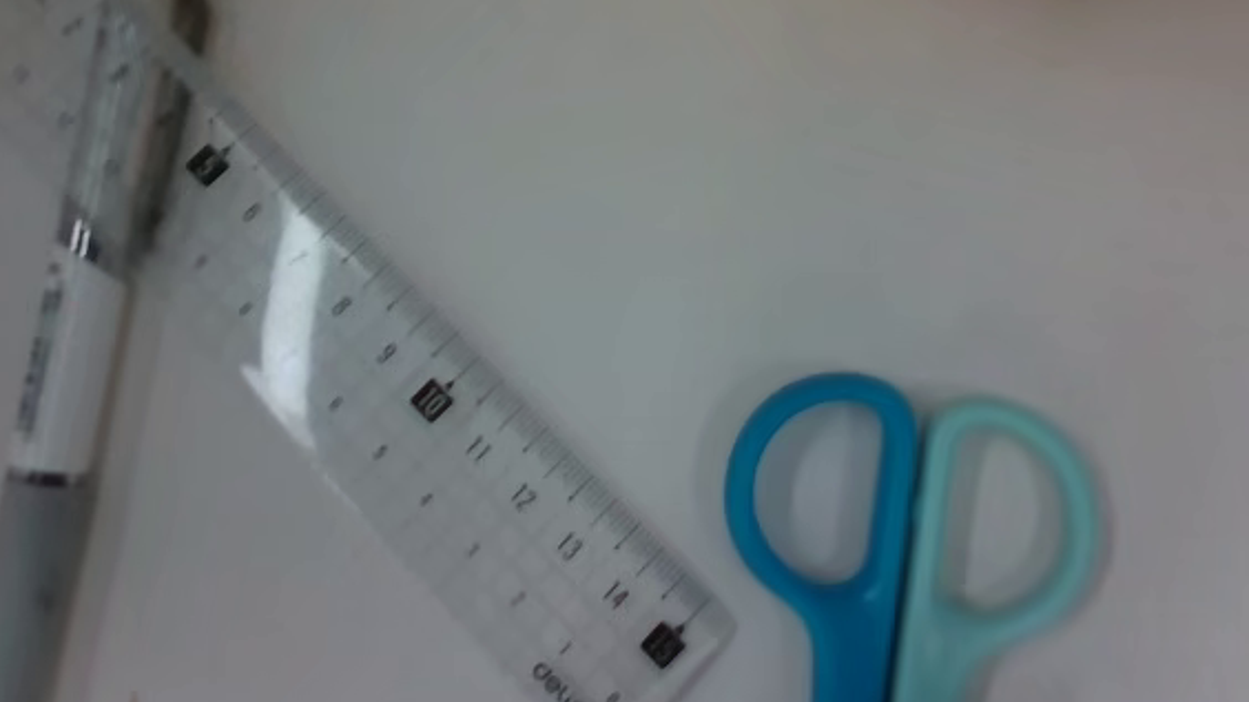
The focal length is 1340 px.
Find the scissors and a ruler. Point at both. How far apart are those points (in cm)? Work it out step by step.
Scissors: at (902, 647), depth ≈ 18.8 cm
Ruler: at (576, 599), depth ≈ 19.8 cm
Offset across the image ≈ 4.5 cm
Depth offset = 19.8 - 18.8 = 1.0 cm
Total distance = sqrt(offset across the image^2 + depth offset^2) = sqrt(4.5^2 + 1.0^2) = 4.6 cm
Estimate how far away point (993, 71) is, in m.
0.205
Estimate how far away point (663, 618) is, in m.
0.197
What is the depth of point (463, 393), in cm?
20.2
